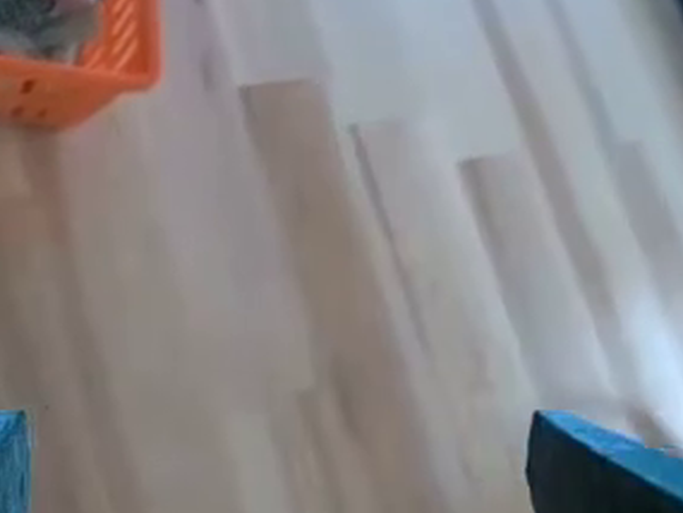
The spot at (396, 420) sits 29 cm from the camera.
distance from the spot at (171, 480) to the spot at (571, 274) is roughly 20 cm
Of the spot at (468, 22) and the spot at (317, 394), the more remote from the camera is the spot at (468, 22).
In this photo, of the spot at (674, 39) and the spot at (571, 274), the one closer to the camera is the spot at (571, 274).
